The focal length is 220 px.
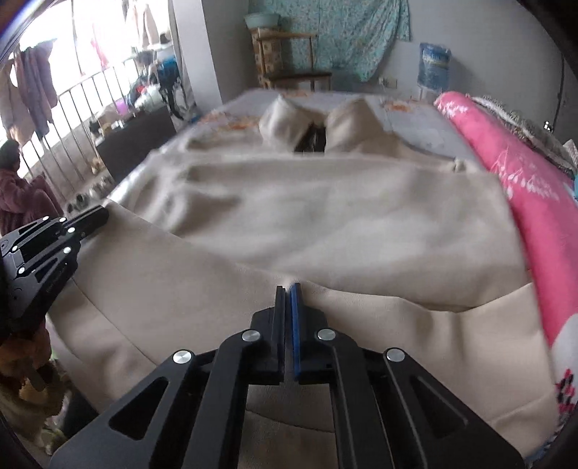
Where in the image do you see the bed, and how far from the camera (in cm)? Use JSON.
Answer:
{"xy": [415, 119], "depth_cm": 36.4}

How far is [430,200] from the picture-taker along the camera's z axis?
177 millimetres

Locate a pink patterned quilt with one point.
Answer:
[524, 188]

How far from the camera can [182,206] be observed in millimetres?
192

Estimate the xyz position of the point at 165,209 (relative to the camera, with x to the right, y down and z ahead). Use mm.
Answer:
(-121, -29, 196)

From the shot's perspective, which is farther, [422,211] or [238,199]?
[238,199]

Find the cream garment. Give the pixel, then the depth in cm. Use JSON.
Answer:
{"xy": [325, 217], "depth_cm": 18.9}

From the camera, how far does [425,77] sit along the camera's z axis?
1085mm

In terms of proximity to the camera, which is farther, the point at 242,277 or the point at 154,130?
the point at 154,130

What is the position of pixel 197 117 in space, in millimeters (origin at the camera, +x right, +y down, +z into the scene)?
(-734, -1001, 1531)

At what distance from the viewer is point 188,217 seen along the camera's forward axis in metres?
0.186

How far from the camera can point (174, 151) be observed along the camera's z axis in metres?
0.300

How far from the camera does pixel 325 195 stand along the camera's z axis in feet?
0.676

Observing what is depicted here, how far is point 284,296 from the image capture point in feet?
0.366

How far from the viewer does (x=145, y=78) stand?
1.300 meters

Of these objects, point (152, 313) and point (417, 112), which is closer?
point (152, 313)

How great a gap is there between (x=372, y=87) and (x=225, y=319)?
202.6 centimetres

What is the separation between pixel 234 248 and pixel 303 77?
4.471 ft

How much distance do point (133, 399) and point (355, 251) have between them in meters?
0.150

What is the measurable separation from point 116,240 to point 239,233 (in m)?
0.121
